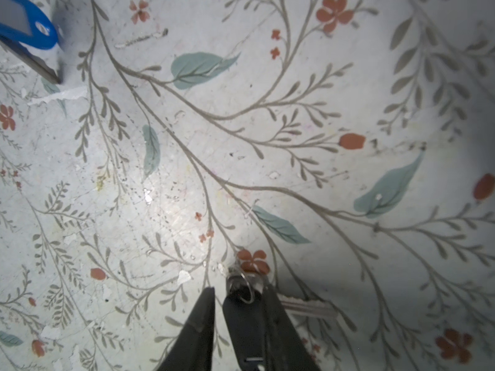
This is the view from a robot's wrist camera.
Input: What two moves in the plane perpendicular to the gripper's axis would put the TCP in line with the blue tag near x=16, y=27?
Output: 9.6 cm to the left / 10.3 cm up
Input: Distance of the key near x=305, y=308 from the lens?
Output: ~10.0 cm
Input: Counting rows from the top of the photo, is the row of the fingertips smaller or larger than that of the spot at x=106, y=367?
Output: smaller
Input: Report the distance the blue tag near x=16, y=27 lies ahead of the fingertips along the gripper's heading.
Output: ~4.9 cm
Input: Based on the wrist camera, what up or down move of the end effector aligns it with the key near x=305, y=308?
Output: 0.9 cm down
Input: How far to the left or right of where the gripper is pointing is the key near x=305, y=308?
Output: 3.3 cm to the right
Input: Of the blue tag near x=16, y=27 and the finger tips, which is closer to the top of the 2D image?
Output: the blue tag near x=16, y=27
